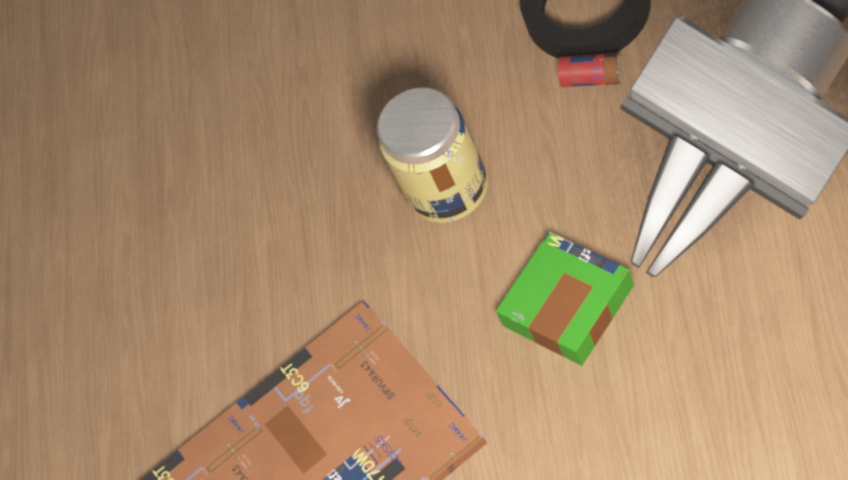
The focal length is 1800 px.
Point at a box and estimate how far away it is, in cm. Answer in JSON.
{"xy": [565, 298], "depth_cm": 139.8}
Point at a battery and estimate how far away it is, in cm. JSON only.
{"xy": [589, 70], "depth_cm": 150.0}
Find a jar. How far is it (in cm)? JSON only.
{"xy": [432, 154], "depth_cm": 140.2}
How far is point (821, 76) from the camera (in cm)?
108.4
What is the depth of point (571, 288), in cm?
140.1
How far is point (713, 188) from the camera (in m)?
1.09
